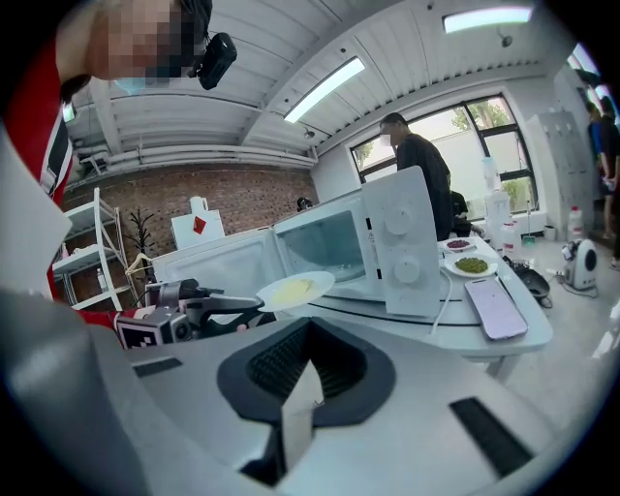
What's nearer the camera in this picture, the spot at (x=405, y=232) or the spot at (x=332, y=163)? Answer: The spot at (x=405, y=232)
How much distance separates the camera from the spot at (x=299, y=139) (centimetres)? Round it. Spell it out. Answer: Two hundred forty-five centimetres
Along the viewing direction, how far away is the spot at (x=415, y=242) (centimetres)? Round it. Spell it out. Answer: Seventeen centimetres
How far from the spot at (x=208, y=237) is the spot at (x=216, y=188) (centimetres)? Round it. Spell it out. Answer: One hundred four centimetres
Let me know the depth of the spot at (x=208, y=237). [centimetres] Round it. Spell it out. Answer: One hundred thirty-three centimetres
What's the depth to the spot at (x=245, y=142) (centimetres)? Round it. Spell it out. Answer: One hundred eighty-nine centimetres
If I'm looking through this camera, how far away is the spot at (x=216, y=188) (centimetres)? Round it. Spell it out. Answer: One hundred ninety centimetres
